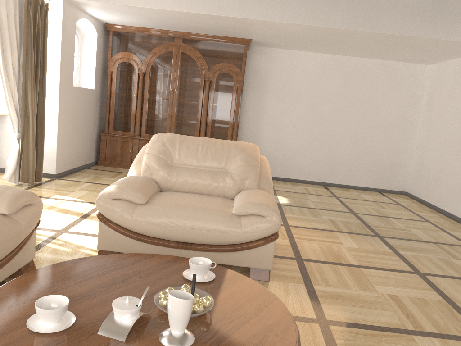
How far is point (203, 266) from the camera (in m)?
1.780
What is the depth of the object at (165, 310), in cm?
151.4
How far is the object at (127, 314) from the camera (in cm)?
135.8
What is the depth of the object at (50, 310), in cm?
132.9
